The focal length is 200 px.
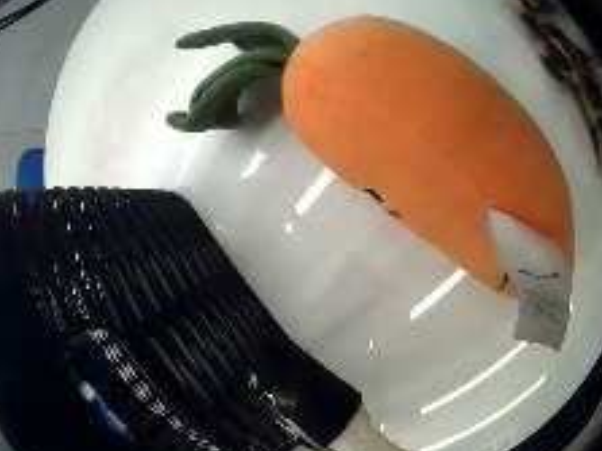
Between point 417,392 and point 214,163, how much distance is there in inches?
8.50

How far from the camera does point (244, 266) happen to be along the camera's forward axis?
128 mm

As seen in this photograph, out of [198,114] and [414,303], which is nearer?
[198,114]

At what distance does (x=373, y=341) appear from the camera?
0.113 meters

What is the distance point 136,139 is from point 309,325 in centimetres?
20.9

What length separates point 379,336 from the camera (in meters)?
0.111

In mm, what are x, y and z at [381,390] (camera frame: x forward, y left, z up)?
(116, -63, -118)

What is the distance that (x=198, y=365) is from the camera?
2.52 inches

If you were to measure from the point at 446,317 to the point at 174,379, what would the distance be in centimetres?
14.0

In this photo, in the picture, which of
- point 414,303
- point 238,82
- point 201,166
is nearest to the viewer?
point 238,82

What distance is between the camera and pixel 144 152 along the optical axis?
13.8cm

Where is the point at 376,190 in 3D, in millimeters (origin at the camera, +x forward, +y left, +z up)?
(63, -24, 11)

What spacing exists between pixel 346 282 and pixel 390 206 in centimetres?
6.0

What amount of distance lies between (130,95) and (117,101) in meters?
0.030

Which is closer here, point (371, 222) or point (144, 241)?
point (144, 241)

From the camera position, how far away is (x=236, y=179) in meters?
0.120

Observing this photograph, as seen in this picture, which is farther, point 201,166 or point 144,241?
point 201,166

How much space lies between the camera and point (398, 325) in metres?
0.107

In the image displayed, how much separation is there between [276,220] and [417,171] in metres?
0.083

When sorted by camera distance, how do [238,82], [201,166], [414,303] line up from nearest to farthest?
[238,82] < [414,303] < [201,166]

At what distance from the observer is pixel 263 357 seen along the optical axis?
0.095 metres

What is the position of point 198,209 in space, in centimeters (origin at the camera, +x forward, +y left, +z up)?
(13.0, 7.0, 1.2)

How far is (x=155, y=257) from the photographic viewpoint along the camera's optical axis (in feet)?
0.262
